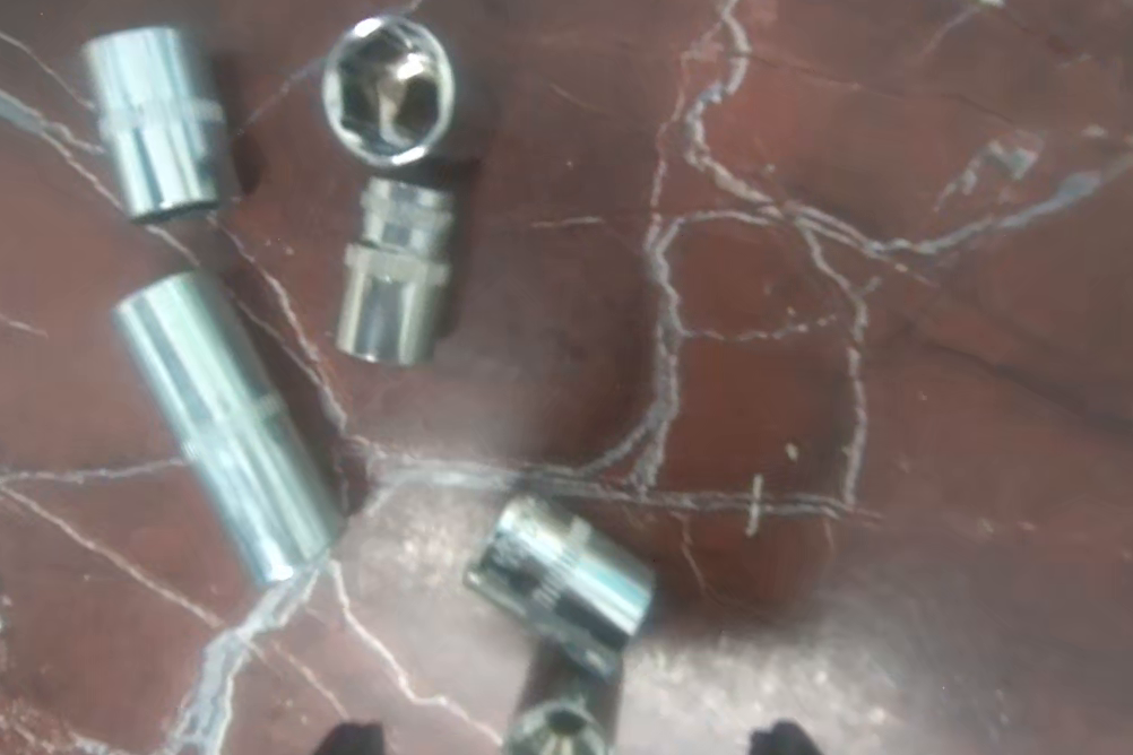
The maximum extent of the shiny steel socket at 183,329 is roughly 4.7cm.
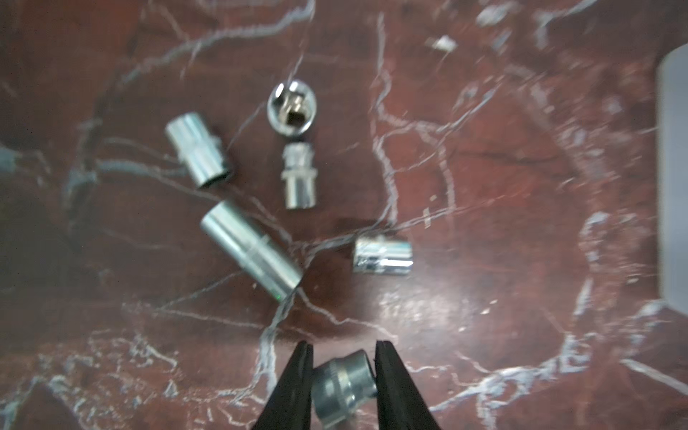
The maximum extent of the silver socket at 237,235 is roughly 4.7cm.
